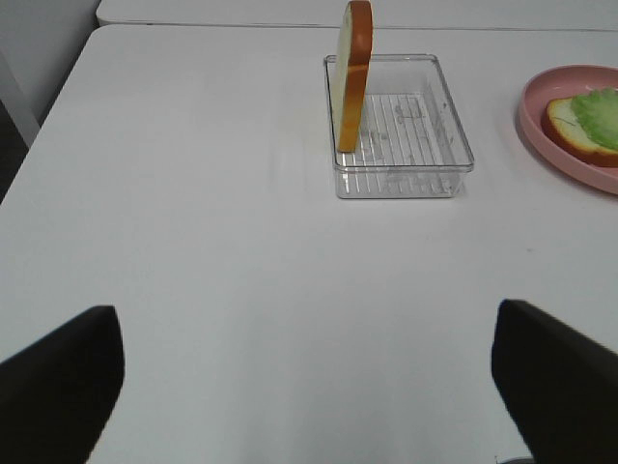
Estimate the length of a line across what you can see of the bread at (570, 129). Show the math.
True size ≈ 9.1 cm
Edges: (548, 104), (602, 166)
Size in the image = √((602 - 548)² + (166 - 104)²) = 82 px
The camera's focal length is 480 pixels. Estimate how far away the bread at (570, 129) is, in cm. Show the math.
Distance from the camera = focal length × true size / size in the image = 480 × 9.1 / 82 = 53.3 cm
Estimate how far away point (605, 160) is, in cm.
50.2
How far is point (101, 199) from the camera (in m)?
0.474
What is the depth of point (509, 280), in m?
0.419
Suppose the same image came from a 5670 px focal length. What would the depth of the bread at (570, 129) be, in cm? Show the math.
Distance from the camera = focal length × true size / size in the image = 5670 × 9.1 / 82 = 629.2 cm
